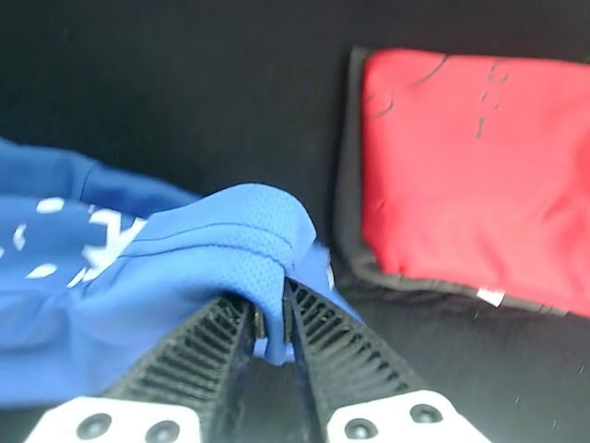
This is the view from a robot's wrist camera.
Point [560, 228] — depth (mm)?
233 millimeters.
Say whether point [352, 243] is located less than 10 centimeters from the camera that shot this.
No.
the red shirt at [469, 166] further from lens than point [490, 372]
No.
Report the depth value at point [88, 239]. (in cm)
20.4 centimeters.
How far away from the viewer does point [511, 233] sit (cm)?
22.8 centimeters.
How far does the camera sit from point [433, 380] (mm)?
270 millimeters.
